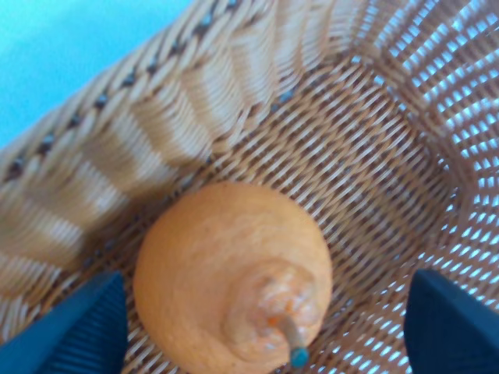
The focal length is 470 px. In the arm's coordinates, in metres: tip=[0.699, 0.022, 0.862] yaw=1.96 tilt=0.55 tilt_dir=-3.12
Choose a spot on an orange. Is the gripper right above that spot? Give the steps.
Orange: pixel (232, 274)
Going straight down, the gripper lands at: (242, 291)
Gap right in the picture ≈ -0.002 m
Gap up in the picture ≈ 0.005 m
Picture right, in the arm's axes = (cos(yaw), sin(yaw)) = (cos(1.96), sin(1.96)) = (-0.379, 0.925)
Picture up, in the arm's axes = (-sin(yaw), cos(yaw)) = (-0.925, -0.379)
Move = gap right × picture right + gap up × picture up = -0.002 × (-0.379, 0.925) + 0.005 × (-0.925, -0.379) = (-0.004, -0.004) m
Goal = tip + move = (0.699, 0.022) + (-0.004, -0.004) = (0.695, 0.018) m
Length of the move = √((-0.004)² + (-0.004)²) = 0.006 m
Lined up (within 0.02 m)? 0.006 < 0.02, so yes
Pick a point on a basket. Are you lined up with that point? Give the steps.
Basket: pixel (235, 86)
Going straight down, the gripper lands at: (242, 291)
Gap right in the picture ≈ 0.004 m
Gap up in the picture ≈ 0.081 m
Picture right, in the arm's axes = (cos(yaw), sin(yaw)) = (cos(1.96), sin(1.96)) = (-0.379, 0.925)
Picture up, in the arm's axes = (-sin(yaw), cos(yaw)) = (-0.925, -0.379)
Move = gap right × picture right + gap up × picture up = 0.004 × (-0.379, 0.925) + 0.081 × (-0.925, -0.379) = (-0.076, -0.027) m
Goal = tip + move = (0.699, 0.022) + (-0.076, -0.027) = (0.623, -0.005) m
Length of the move = √((-0.076)² + (-0.027)²) = 0.081 m
Lined up (within 0.02 m)? 0.081 ≥ 0.02, so no
